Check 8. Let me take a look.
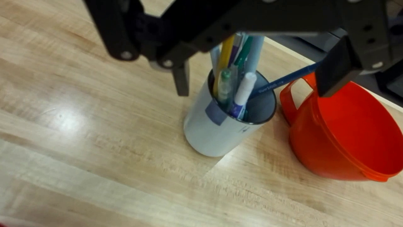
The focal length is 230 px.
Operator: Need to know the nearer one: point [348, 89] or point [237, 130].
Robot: Point [237, 130]
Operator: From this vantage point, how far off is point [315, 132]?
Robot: Roughly 29.2 centimetres
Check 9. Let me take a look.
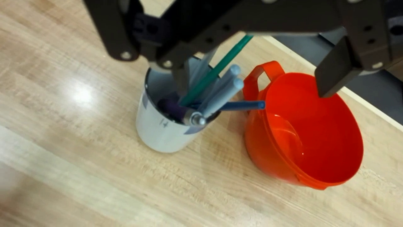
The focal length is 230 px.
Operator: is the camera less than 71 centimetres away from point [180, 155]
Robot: Yep
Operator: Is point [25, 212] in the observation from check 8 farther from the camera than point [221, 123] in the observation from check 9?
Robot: Nope
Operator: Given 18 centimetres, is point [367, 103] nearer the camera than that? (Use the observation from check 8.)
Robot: Nope
